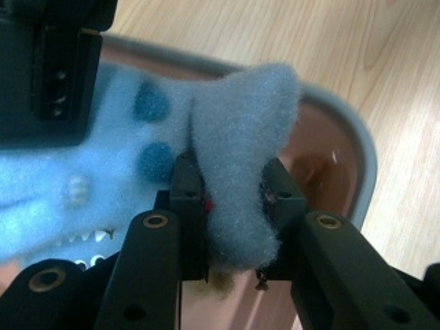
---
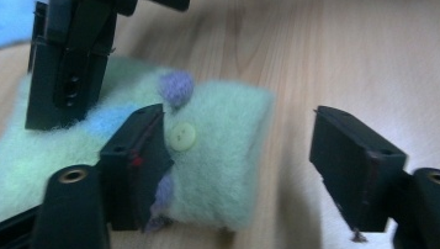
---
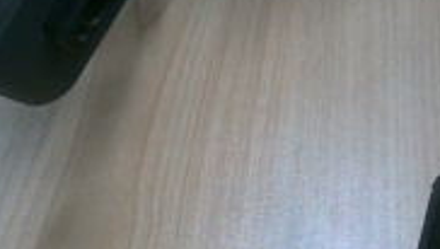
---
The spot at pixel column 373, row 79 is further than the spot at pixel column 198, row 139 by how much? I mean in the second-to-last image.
3.7 cm

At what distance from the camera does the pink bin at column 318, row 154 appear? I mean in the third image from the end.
18.4 cm

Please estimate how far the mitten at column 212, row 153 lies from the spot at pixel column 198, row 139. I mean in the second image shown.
0.8 cm

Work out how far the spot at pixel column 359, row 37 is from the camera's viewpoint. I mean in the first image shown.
23.6 cm

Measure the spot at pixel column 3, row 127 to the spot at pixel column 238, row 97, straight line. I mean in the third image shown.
7.0 cm

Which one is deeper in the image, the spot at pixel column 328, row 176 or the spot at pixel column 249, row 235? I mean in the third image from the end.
The spot at pixel column 328, row 176

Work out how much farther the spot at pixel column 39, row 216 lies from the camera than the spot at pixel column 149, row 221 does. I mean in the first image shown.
2.5 cm

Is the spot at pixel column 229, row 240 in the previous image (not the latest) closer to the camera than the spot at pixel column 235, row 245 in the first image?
No

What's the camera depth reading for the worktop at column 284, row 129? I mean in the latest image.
16.0 cm

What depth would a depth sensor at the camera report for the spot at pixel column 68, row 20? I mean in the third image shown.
10.2 cm

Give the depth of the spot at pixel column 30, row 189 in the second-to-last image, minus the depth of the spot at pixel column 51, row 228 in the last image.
-4.4 cm

